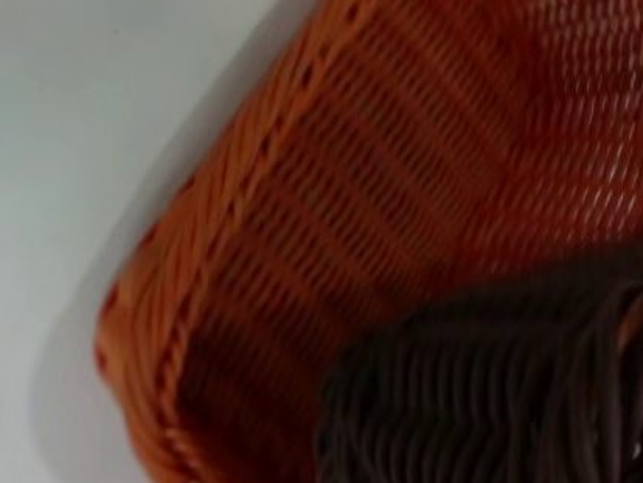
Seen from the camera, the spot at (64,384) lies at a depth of 31.6cm.
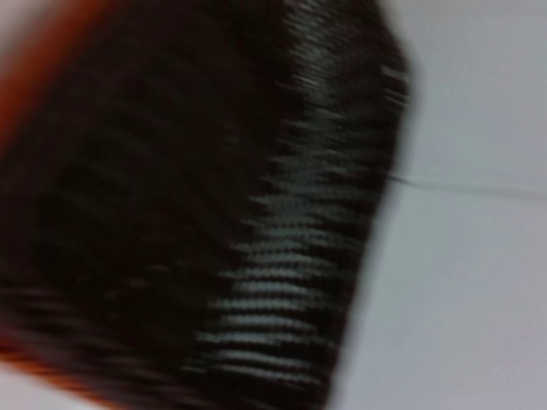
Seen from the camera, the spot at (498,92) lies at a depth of 42.3cm.
